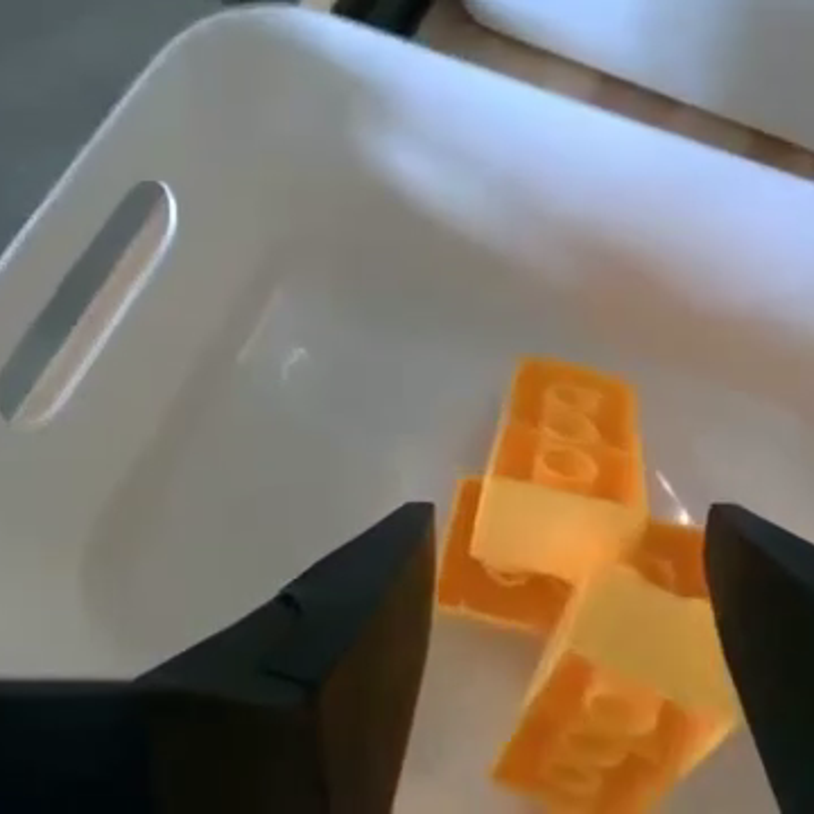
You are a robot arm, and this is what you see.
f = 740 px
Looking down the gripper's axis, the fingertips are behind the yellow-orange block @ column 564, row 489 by 3.6 centimetres.
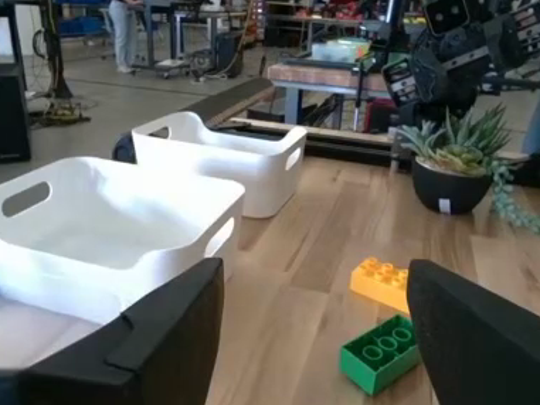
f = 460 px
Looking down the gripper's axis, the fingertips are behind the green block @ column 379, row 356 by 16.1 centimetres.
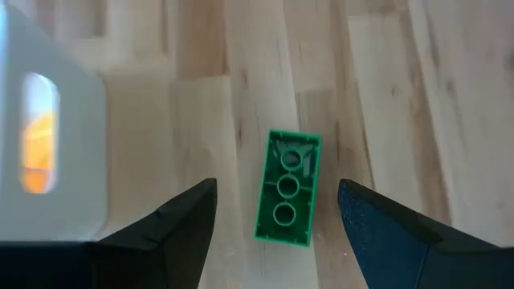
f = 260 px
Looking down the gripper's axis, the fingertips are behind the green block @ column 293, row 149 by 4.8 centimetres.
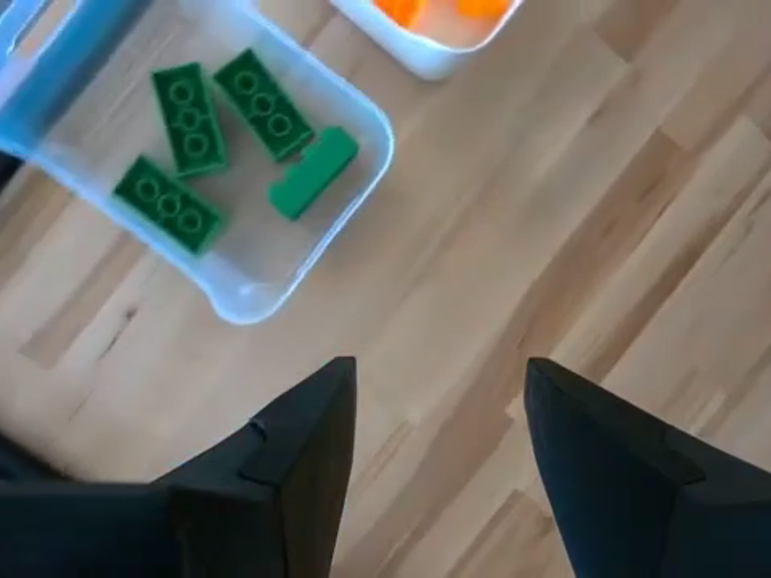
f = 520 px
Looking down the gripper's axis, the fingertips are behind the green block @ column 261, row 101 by 24.8 centimetres.
